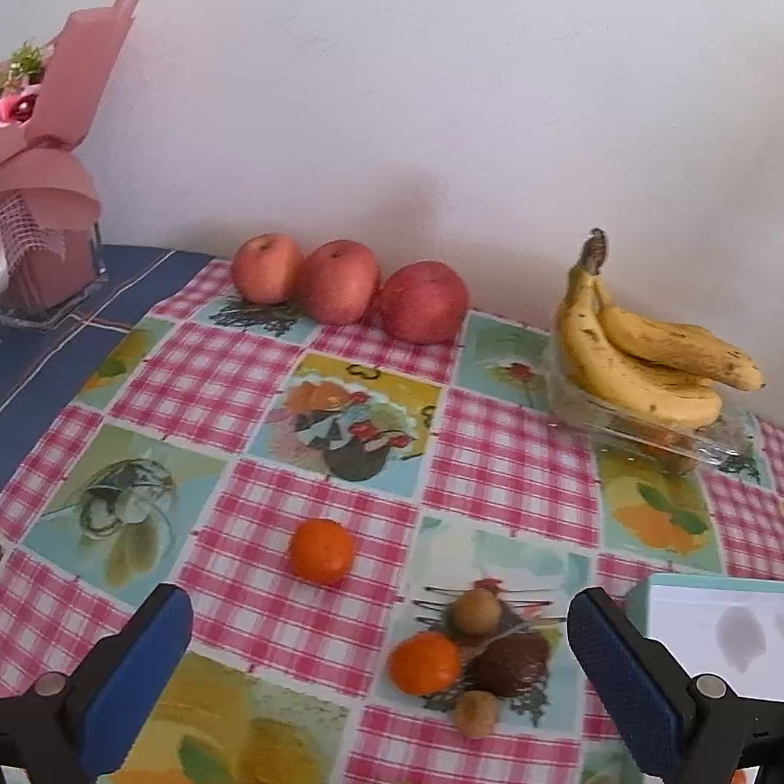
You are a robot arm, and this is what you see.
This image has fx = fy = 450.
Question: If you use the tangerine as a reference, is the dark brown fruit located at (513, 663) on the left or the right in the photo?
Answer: right

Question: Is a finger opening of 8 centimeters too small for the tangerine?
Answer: no

